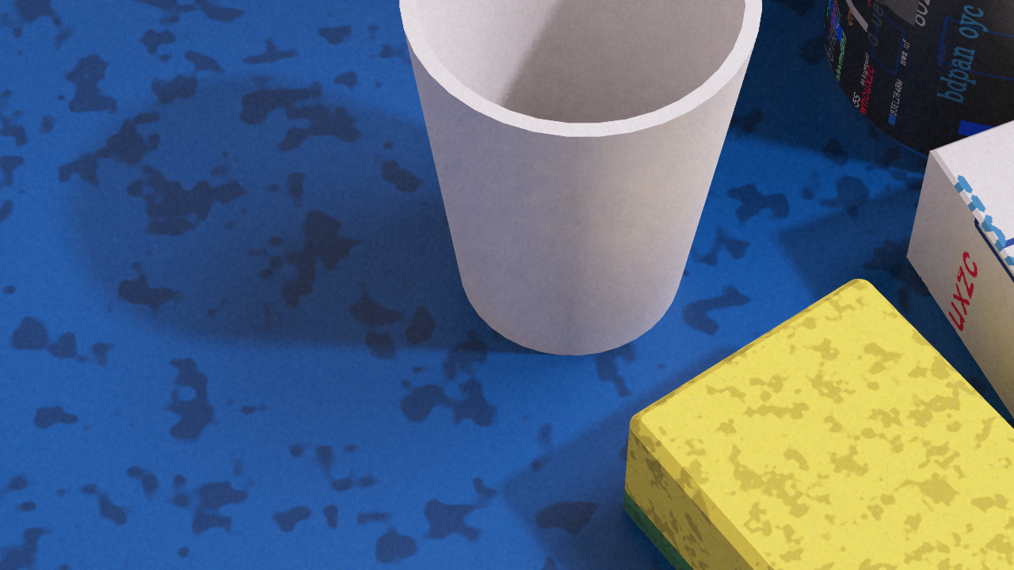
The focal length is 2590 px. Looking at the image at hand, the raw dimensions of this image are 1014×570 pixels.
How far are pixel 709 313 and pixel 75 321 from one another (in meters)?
0.128

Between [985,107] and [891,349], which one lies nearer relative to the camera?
[891,349]

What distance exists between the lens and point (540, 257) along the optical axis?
486mm

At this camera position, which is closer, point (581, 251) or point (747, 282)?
point (581, 251)

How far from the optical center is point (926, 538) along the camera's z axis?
459 millimetres

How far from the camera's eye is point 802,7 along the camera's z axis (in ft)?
1.881

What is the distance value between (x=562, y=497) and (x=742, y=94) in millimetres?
109

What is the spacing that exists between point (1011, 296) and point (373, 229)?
0.132 meters

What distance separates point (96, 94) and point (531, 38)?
0.345 feet

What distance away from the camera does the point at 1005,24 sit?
0.504 m

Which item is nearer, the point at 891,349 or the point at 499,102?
the point at 891,349

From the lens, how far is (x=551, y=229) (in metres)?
0.476

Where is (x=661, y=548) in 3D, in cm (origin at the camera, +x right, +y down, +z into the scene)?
(2.9, 5.0, 49.1)

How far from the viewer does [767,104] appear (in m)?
0.557

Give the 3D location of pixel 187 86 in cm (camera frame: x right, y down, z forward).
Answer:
(-6.9, -4.3, 56.0)

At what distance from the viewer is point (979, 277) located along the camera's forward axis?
19.79 inches

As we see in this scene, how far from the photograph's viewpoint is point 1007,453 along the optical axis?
46.9 cm

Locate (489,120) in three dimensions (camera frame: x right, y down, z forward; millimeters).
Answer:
(-3, -29, 450)

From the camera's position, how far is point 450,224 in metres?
0.507

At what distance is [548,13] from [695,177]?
0.171ft

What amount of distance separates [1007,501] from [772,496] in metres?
0.042
